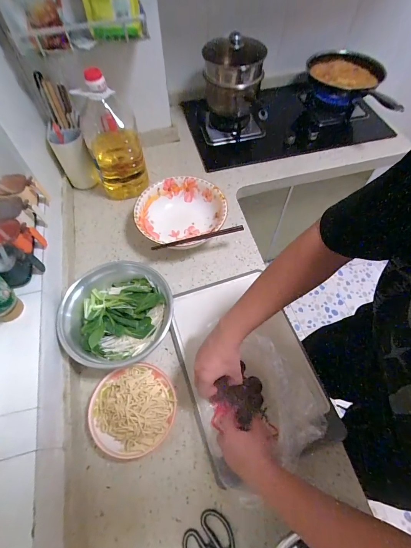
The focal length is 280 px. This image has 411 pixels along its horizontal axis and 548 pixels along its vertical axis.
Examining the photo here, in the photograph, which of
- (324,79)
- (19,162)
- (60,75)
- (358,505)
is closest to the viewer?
(358,505)

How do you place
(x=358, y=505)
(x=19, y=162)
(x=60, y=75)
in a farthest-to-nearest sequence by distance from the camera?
(x=60, y=75) > (x=19, y=162) > (x=358, y=505)

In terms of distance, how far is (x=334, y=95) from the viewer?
100.7cm

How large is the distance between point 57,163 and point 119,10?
0.43 m

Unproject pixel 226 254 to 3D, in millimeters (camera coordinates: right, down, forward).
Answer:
(60, -58, 810)

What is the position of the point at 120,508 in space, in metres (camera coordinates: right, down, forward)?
(-0.161, 0.445, 0.528)

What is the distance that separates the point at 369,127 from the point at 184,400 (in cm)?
133.8

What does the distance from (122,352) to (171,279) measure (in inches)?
9.09

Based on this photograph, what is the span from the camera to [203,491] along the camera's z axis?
541mm

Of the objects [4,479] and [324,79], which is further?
[324,79]

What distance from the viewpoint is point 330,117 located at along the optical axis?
1078 millimetres

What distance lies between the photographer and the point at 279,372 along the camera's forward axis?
586 millimetres

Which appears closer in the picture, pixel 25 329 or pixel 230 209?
pixel 25 329

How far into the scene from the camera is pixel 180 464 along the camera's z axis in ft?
1.85

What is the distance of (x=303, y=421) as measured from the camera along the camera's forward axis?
1.751 ft

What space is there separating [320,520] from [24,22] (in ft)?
3.39

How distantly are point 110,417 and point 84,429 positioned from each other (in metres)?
0.07

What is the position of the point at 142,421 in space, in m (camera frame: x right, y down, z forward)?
(-0.124, 0.290, 0.546)

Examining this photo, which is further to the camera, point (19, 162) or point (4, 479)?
point (19, 162)

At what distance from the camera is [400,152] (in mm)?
1001

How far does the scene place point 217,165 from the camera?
1181 mm

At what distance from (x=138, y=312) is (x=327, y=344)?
0.52 metres

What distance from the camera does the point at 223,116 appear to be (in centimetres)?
100.4
